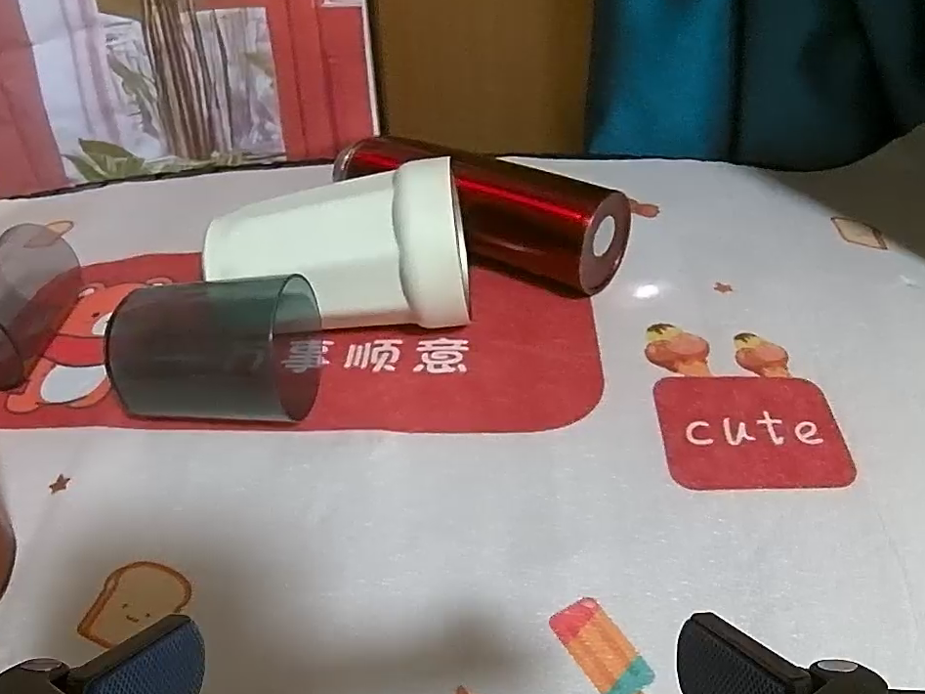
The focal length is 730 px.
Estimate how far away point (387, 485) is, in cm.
31.1
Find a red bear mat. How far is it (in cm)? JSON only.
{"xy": [476, 381], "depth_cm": 35.9}
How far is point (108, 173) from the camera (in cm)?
74.8
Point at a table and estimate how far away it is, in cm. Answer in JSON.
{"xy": [915, 547], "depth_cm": 26.6}
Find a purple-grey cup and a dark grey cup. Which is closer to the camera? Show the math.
Purple-grey cup: pixel (7, 323), depth ≈ 34.7 cm
Dark grey cup: pixel (217, 349), depth ≈ 30.3 cm
Comparison: 30.3 < 34.7
Answer: dark grey cup
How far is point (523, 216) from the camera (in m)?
0.385
